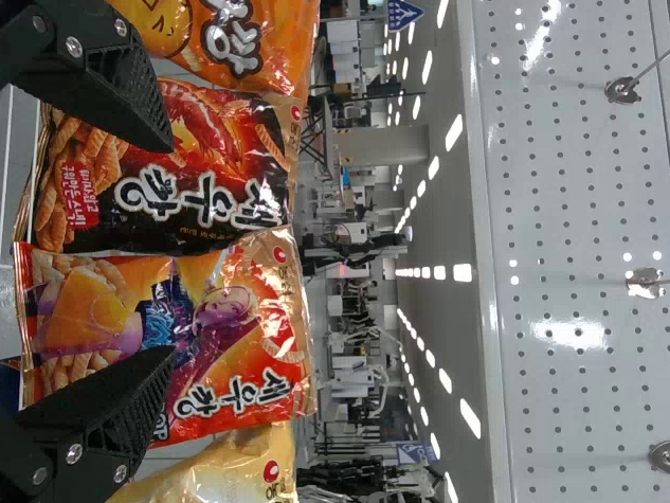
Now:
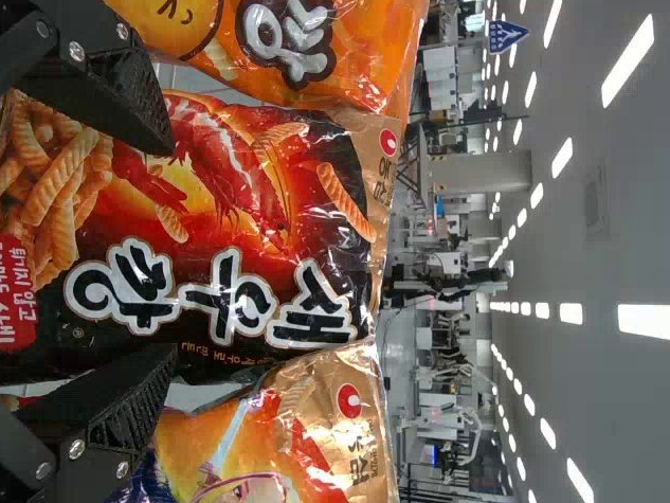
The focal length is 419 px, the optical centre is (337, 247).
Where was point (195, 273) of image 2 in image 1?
[189, 185]
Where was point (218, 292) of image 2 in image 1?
[203, 196]
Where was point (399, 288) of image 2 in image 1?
[310, 256]
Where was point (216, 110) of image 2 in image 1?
[193, 91]
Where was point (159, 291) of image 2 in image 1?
[169, 195]
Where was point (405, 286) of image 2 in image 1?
[315, 253]
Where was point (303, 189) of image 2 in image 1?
[248, 138]
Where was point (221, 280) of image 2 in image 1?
[204, 189]
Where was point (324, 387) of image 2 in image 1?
[265, 246]
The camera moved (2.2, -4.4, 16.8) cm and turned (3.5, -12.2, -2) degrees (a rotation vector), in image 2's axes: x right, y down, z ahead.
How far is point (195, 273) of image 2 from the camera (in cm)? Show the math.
Same point in image 1: (189, 185)
Lens distortion: small
Without the rotation = (189, 185) rotated by (-3.5, 12.2, 2) degrees = (286, 210)
Shift in x = 286 - 195 = 91 px
Pixels from centre = 286 - 337 = -51 px
Depth = (focal length × move right - pixels from centre × move ahead) / shift = (419 × 2.2 - (-51) × 16.8) / 91 = (921.8 - (-856.8)) / 91 = 1778.6 / 91 = 19.5 cm
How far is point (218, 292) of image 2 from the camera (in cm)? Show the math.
Same point in image 1: (203, 196)
Lens distortion: small
Without the rotation = (203, 196) rotated by (-3.5, 12.2, 2) degrees = (298, 221)
Shift in x = 298 - 218 = 80 px
Pixels from centre = 298 - 337 = -39 px
Depth = (focal length × move right - pixels from centre × move ahead) / shift = (419 × 2.2 - (-39) × 16.8) / 80 = (921.8 - (-655.2)) / 80 = 1577 / 80 = 19.7 cm
